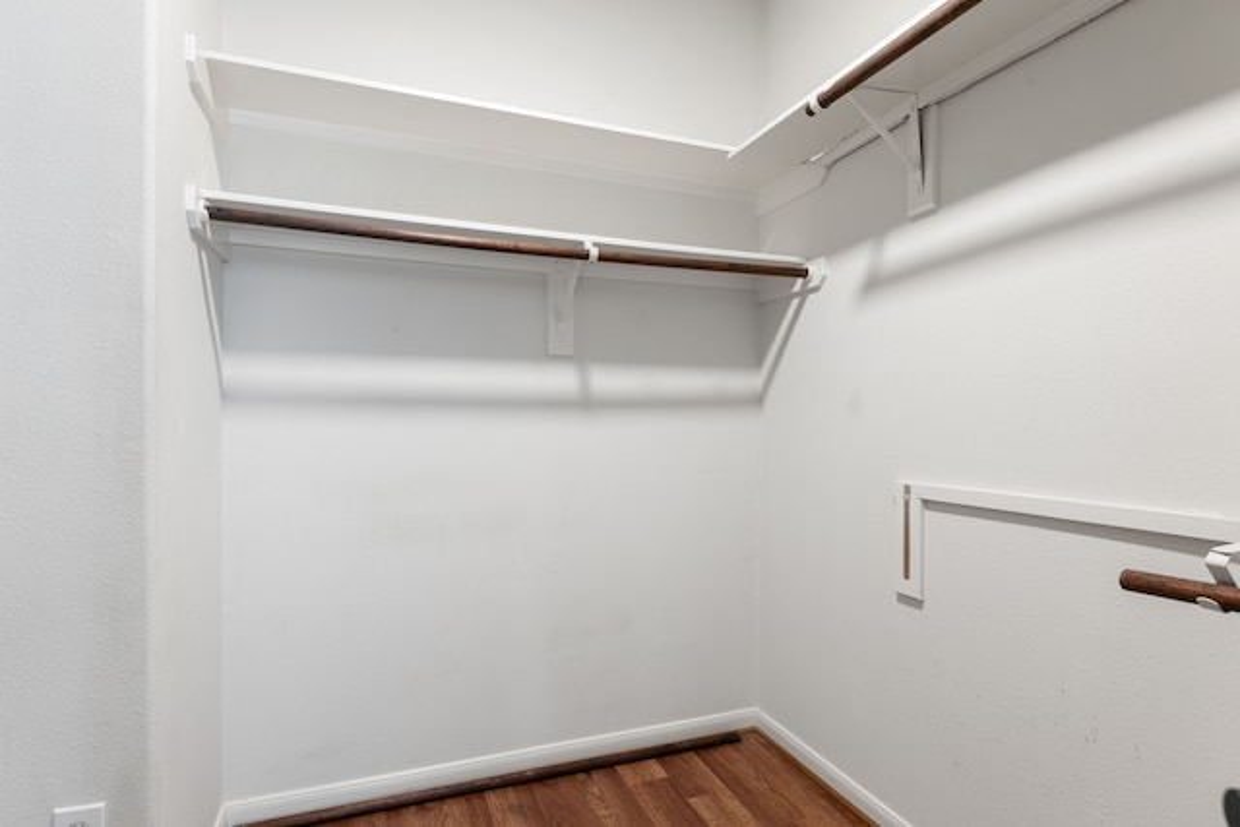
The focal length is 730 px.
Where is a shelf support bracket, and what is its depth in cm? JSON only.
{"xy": [911, 152], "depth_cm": 190.7}
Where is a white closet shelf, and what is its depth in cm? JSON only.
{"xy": [465, 243], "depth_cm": 195.5}
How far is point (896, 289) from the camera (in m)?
2.00
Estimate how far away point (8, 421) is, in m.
1.40
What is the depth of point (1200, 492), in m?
1.37
